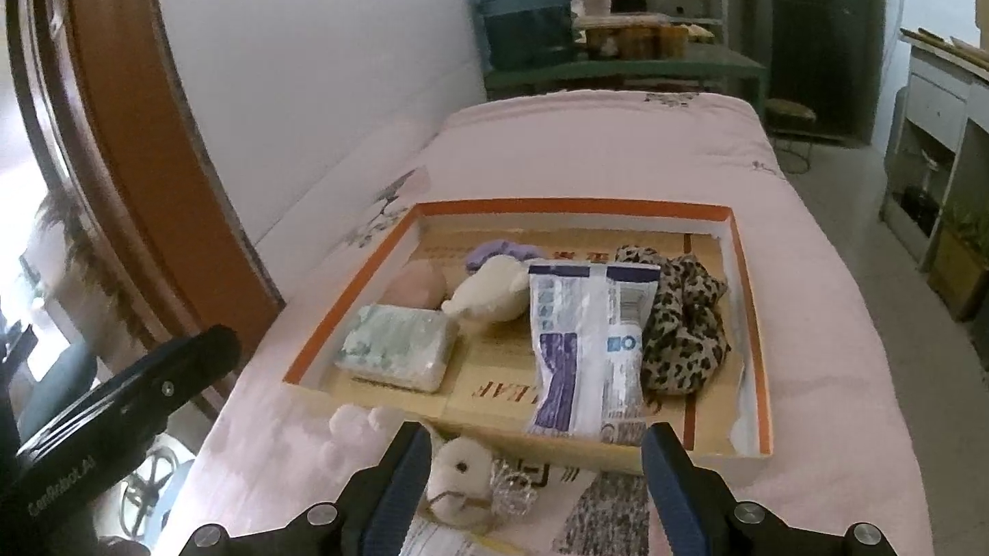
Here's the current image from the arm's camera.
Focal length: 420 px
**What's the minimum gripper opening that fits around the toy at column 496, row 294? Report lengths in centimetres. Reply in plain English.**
The span of the toy at column 496, row 294 from edge to edge is 4.8 cm.

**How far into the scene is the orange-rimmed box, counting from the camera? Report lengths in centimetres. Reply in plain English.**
Seen from the camera, the orange-rimmed box lies at a depth of 25.9 cm.

